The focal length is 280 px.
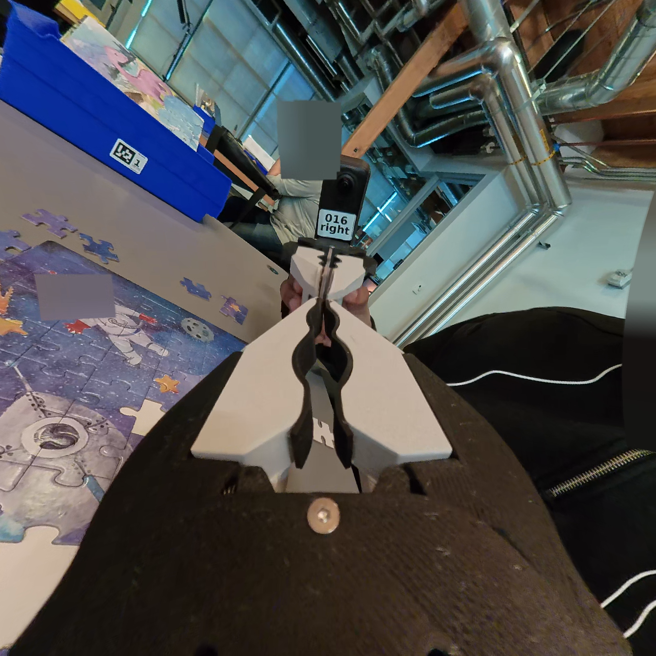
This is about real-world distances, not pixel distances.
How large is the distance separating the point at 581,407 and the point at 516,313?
15.4 centimetres

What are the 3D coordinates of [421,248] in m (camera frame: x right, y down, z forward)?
(1.064, -0.908, 3.146)

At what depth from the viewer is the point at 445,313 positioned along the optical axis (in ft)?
10.054

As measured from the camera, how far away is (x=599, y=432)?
0.783 ft

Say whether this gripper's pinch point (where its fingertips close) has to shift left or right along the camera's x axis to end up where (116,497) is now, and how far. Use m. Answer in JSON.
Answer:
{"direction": "left", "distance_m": 0.043}

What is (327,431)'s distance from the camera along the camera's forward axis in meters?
0.298

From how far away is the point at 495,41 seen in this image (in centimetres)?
191.7

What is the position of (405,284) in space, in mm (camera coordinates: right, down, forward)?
(917, -510, 3246)

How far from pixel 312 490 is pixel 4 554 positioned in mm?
166

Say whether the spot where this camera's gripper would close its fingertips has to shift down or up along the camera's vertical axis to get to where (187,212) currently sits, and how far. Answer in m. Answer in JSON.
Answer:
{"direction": "up", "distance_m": 0.197}

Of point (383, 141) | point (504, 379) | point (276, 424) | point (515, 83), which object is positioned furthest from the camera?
point (383, 141)

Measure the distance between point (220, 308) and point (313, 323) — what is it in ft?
0.828

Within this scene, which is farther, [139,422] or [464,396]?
[464,396]

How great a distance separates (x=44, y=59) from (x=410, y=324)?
337.9cm

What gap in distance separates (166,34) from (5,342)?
24.419 ft

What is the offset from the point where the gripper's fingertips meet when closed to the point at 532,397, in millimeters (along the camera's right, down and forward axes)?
(212, 87, 132)

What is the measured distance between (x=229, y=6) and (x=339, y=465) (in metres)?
7.707

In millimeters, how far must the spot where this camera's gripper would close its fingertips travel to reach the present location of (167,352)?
149

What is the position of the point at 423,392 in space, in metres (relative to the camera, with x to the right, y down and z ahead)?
(0.028, 0.019, 0.081)

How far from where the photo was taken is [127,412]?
162mm

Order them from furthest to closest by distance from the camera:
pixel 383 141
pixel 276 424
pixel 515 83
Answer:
1. pixel 383 141
2. pixel 515 83
3. pixel 276 424

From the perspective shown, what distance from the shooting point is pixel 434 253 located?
312.2cm

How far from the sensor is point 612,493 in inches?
8.17

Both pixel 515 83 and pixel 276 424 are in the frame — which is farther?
pixel 515 83

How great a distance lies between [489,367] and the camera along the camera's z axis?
1.084ft

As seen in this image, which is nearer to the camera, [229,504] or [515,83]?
[229,504]

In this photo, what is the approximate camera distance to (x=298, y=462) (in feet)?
0.652
